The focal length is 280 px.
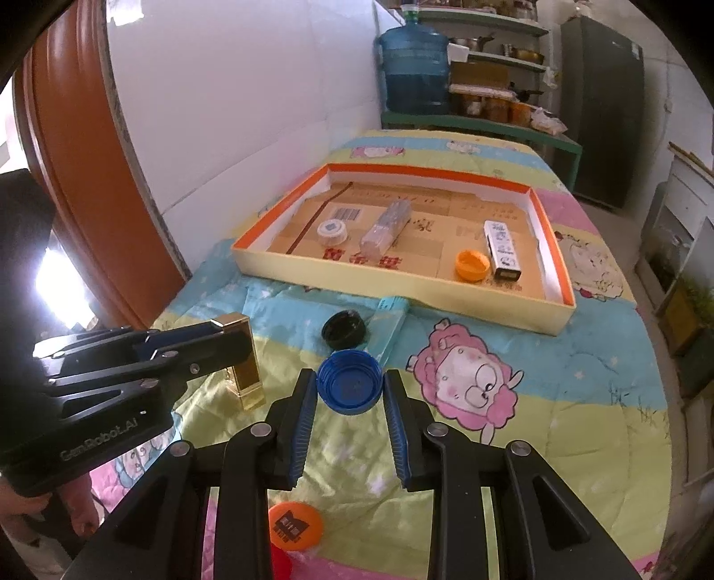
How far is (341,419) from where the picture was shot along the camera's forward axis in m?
0.157

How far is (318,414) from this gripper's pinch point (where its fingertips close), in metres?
0.049

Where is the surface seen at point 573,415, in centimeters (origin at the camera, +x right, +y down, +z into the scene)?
(14.9, 7.4, 12.9)

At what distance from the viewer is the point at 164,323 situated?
22.9 cm

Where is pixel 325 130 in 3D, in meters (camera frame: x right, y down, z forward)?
(-0.059, -0.387, 0.519)

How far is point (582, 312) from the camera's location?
18.3 cm

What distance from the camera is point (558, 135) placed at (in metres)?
0.683

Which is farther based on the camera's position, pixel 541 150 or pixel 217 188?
pixel 541 150

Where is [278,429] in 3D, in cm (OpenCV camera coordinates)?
(-2.3, 3.9, 7.9)

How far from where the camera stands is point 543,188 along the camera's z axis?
1.176ft

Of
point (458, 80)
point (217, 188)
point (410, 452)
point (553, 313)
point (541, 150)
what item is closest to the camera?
point (410, 452)

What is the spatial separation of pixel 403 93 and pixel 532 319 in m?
1.053

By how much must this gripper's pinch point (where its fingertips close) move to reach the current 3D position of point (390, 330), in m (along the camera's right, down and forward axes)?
(0.025, -0.019, 0.056)

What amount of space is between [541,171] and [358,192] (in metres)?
0.410

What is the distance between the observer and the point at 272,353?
0.194 m

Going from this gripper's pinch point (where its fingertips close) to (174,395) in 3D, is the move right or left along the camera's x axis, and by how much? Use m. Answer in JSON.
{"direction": "left", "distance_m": 0.072}

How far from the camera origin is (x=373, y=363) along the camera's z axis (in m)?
0.121

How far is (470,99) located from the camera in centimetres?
75.9

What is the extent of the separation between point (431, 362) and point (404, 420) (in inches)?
3.87

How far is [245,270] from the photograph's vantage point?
0.255m

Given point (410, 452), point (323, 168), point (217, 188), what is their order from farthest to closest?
point (323, 168) → point (217, 188) → point (410, 452)

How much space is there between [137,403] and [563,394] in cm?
23.0

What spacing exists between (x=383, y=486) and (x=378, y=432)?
3.4cm

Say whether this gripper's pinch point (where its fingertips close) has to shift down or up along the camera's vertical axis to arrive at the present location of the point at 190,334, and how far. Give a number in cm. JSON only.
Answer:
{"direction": "up", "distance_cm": 2.1}

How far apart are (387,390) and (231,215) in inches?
12.96

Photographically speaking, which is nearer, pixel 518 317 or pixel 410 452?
pixel 410 452

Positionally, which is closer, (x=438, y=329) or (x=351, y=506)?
(x=351, y=506)
